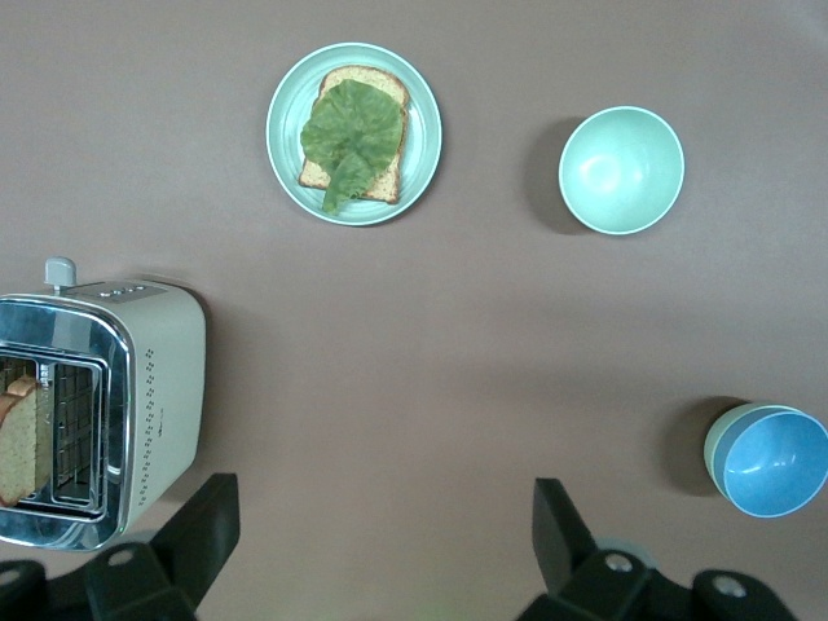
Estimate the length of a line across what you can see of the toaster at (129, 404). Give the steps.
Physical size ~ 17.5 cm
Edges: (36, 404), (201, 404)
Size in pixels = 201 - 36 = 165 px
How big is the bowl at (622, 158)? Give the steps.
Physical size ~ 13.7 cm
Edges: (621, 106), (621, 234)
Size in pixels = 234 - 106 = 128 px
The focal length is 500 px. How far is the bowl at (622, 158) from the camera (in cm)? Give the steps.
Depth = focal length * physical size / size in pixels = 500 * 13.7 / 128 = 53.5 cm
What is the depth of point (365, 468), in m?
0.66
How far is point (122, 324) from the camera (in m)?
0.46
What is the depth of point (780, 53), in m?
0.57
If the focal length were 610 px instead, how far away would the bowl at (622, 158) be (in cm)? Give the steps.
Depth = focal length * physical size / size in pixels = 610 * 13.7 / 128 = 65.3 cm
